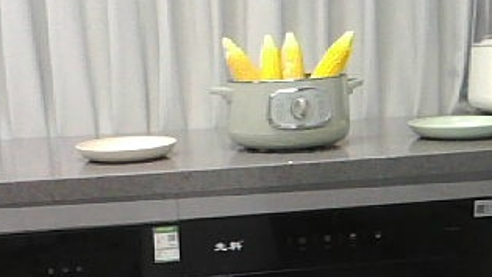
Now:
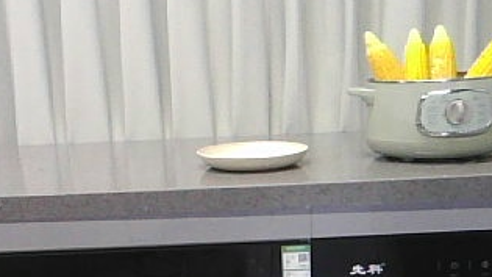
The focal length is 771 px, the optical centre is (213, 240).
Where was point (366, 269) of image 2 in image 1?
[227, 246]
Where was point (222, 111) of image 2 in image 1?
[103, 106]
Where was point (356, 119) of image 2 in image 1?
[222, 114]
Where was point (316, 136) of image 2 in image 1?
[189, 131]
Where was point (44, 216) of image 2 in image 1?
out of view
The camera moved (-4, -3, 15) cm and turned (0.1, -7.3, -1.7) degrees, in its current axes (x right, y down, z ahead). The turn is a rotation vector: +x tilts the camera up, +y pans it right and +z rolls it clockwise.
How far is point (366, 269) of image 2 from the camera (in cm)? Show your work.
Same point in image 1: (227, 246)
Lens distortion: small
Corrected for the turn = (227, 246) rotated by (-0.1, 7.3, 1.7) degrees = (326, 249)
Disparity in x = 326 - 366 = -40 px
Pixels from centre = 326 - 213 = 113 px
Depth = (focal length × move right - pixels from centre × move ahead) / disparity = (771 × (-4) - 113 × 15) / (-40) = (-3084 - 1695) / (-40) = -4779 / (-40) = 119.5 cm
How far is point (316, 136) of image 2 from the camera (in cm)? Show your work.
Same point in image 1: (189, 131)
Lens distortion: small
Corrected for the turn = (189, 131) rotated by (-0.1, 7.3, 1.7) degrees = (291, 133)
Disparity in x = 291 - 316 = -25 px
Pixels from centre = 291 - 213 = 78 px
Depth = (focal length × move right - pixels from centre × move ahead) / disparity = (771 × (-4) - 78 × 15) / (-25) = (-3084 - 1170) / (-25) = -4254 / (-25) = 170.2 cm
